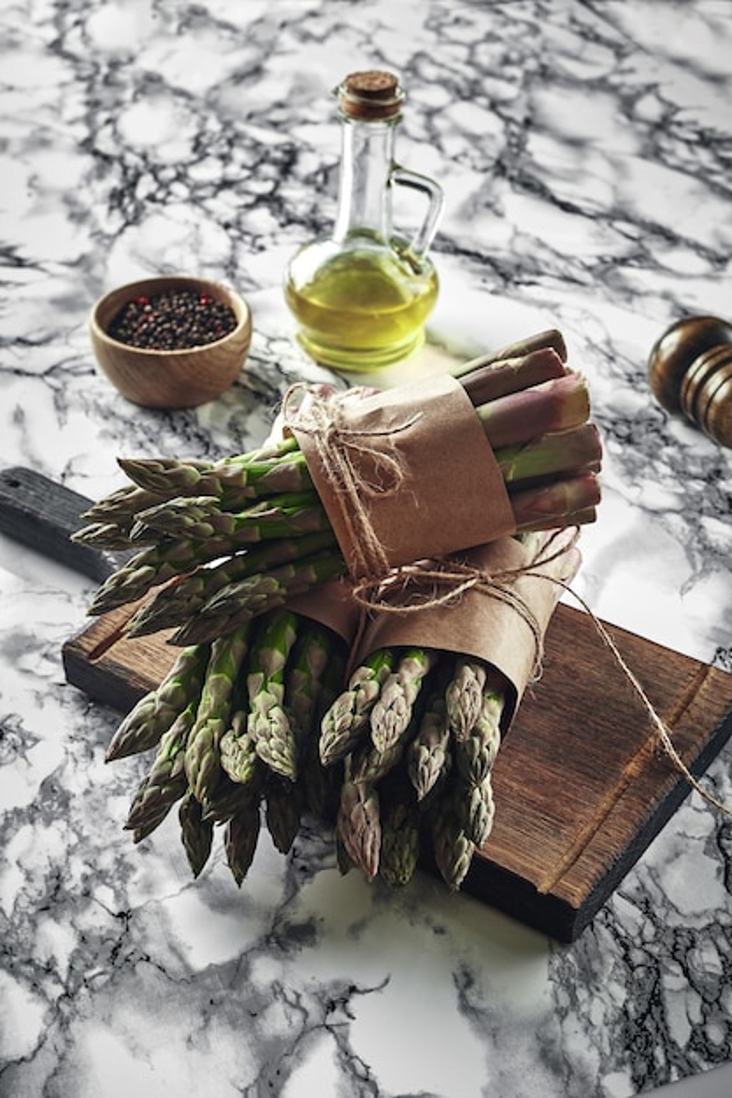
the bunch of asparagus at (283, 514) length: 220 mm
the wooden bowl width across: 79 mm
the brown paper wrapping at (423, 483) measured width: 89 mm
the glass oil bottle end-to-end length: 156 mm
